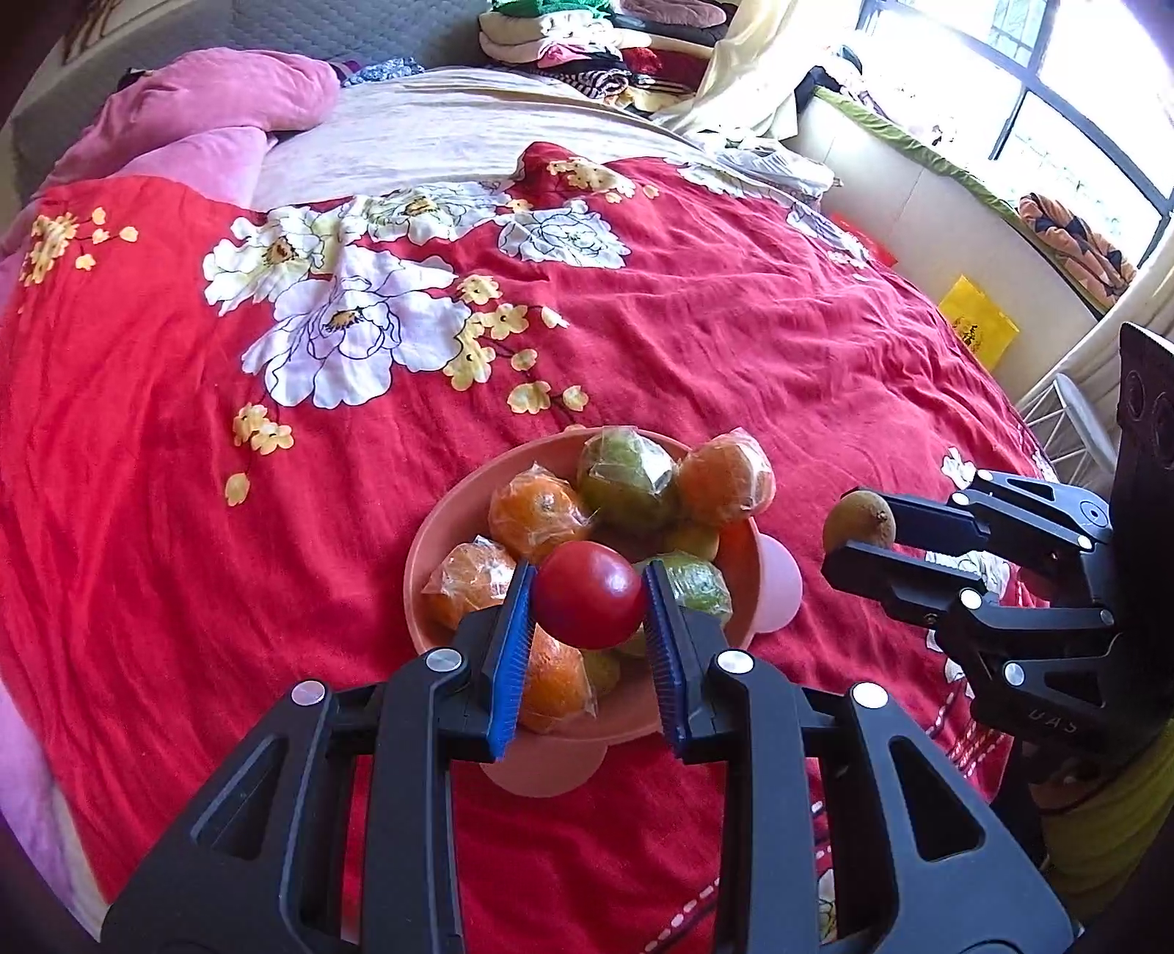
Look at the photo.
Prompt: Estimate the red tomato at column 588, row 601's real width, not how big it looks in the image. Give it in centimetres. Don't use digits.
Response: three centimetres

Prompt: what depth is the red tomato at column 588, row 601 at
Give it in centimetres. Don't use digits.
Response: eleven centimetres

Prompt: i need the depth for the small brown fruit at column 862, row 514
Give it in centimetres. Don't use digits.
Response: twelve centimetres

